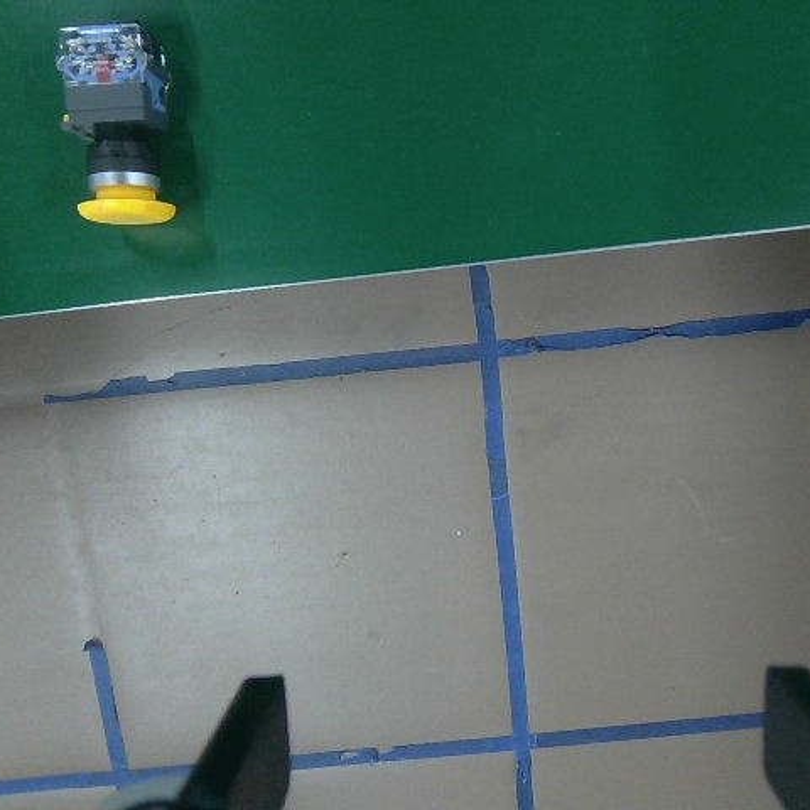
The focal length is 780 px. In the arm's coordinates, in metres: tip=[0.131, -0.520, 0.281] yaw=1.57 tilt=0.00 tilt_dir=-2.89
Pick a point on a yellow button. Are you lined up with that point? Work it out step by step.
Yellow button: at (122, 152)
Spot straight below the gripper: (485, 452)
Error right in the picture ≈ -0.156 m
Error up in the picture ≈ 0.150 m
Picture right, in the arm's axes = (cos(yaw), sin(yaw)) = (cos(1.57), sin(1.57)) = (0.001, 1.000)
Picture up, in the arm's axes = (-sin(yaw), cos(yaw)) = (-1.000, 0.001)
Move = error right × picture right + error up × picture up = -0.156 × (0.001, 1.000) + 0.150 × (-1.000, 0.001) = (-0.150, -0.156) m
New position = tip + move = (0.131, -0.520) + (-0.150, -0.156) = (-0.019, -0.676) m
Distance to move = √((-0.150)² + (-0.156)²) = 0.216 m
Lined up (within 0.02 m)? 0.216 ≥ 0.02, so no
